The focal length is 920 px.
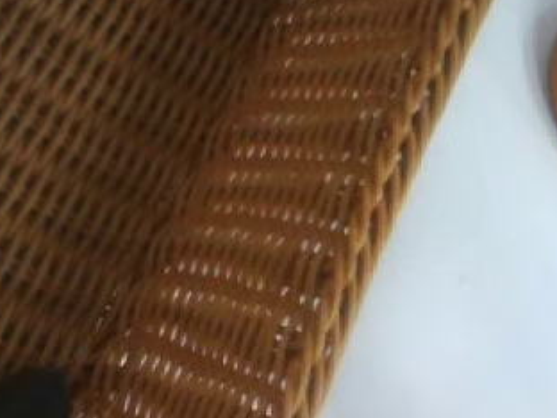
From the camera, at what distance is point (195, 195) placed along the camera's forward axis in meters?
0.30

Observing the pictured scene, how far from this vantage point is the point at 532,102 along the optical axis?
1.340 feet

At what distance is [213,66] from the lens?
31.1cm

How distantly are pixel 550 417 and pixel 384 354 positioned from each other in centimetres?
10.5

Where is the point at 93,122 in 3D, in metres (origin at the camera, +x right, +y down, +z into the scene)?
(-0.056, -0.026, 0.289)

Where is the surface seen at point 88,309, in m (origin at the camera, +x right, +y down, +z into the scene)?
(-0.058, 0.031, 0.287)

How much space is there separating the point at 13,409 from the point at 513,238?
32.5cm

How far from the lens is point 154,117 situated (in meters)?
0.30

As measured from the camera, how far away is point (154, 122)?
0.982 feet

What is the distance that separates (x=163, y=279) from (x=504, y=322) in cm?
17.6

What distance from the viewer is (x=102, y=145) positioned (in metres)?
0.29

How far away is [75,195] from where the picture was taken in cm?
28.6

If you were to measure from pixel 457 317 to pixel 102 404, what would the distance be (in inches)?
6.47

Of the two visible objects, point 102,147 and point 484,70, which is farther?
point 484,70

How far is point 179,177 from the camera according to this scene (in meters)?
0.30

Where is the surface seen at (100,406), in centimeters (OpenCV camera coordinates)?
(-5.4, 6.0, 28.5)

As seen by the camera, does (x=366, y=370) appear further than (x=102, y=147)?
Yes

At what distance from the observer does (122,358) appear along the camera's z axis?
0.29 metres

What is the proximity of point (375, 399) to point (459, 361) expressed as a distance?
4.7 centimetres

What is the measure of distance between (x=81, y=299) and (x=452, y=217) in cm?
16.7
